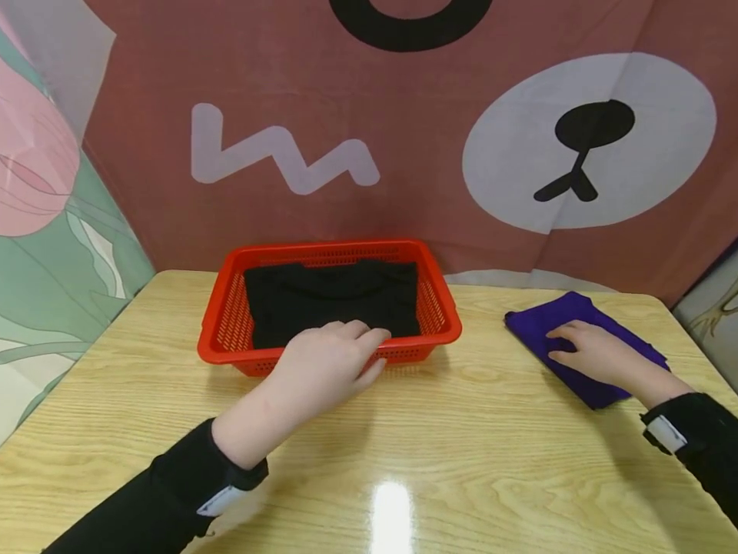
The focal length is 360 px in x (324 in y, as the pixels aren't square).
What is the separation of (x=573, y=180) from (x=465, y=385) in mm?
377

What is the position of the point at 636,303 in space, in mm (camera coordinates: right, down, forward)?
(503, 56, 666)

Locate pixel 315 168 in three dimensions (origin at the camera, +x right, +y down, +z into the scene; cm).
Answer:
(-8.2, -18.6, 56.4)

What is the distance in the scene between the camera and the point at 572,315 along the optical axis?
629 mm

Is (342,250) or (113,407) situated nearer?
(113,407)

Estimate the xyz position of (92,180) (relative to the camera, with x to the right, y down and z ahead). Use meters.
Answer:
(-0.420, -0.162, 0.568)

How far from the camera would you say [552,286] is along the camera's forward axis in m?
0.69

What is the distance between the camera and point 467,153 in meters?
0.53

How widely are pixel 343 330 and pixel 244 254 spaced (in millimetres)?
332

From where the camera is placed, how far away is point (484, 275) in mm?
704

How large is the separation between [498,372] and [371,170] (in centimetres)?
39.9

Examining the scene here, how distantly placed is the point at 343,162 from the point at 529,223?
12.67 inches

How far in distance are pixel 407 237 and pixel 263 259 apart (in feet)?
0.84

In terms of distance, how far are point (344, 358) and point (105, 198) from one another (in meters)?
0.53

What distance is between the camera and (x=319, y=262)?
2.157 ft

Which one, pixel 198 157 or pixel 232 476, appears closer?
pixel 232 476

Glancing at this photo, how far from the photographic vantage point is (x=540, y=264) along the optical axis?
661 mm

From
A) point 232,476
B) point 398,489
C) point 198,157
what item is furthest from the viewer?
point 198,157

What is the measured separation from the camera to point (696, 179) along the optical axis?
50.0 cm

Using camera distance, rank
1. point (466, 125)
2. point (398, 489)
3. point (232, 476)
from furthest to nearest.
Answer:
point (466, 125) → point (398, 489) → point (232, 476)

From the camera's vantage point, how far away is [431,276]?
1.936 ft

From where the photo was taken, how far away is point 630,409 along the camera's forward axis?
0.49 metres

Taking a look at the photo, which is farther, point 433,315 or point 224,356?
point 433,315
